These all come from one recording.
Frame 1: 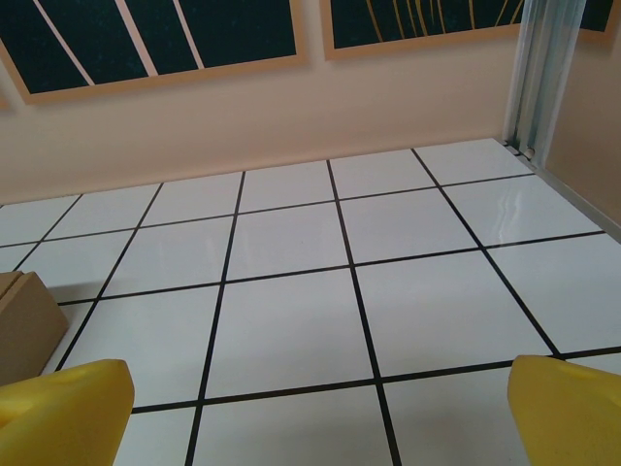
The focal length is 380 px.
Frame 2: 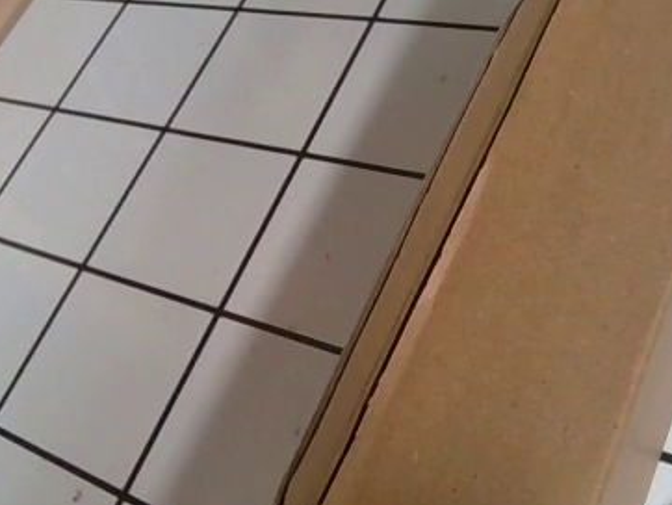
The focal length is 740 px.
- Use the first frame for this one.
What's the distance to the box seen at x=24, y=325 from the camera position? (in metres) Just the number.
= 0.234
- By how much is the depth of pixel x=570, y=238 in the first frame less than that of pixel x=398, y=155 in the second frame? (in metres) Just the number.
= 0.099
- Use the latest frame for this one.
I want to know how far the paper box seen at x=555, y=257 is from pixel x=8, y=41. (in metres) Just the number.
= 0.528
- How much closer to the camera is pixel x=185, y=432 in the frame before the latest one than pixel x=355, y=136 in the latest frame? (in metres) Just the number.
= 0.201
